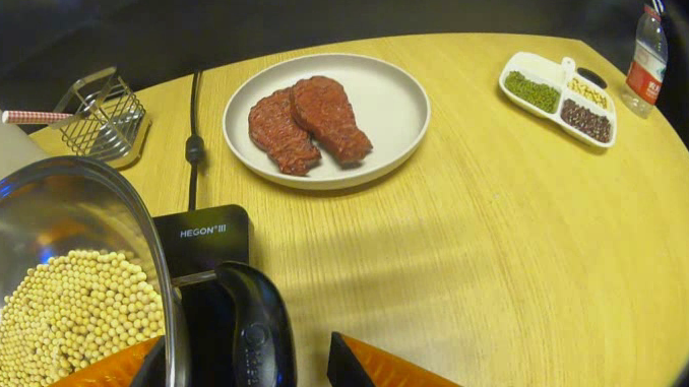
**Can you tell how far the point at column 165, row 79 is from the camera? Measure in centimeters.**
43.9 centimeters.

**Can you tell how far the point at column 16, row 5 is from the camera? Measure in centimeters.**
21.9 centimeters.

**Can you tell how far the point at column 16, row 216 is from the camera? Measure in centimeters.**
15.0 centimeters.

**Can you tell how far the point at column 300, row 316 is from the camera? Measure in centimeters.**
21.2 centimeters.

**Can you tell how far the point at column 88, row 34 is from the camera? Measure in centimeters.**
32.8 centimeters.

**Can you tell how far the point at column 450, row 135 is from the camera? Measure in centimeters.**
31.6 centimeters.

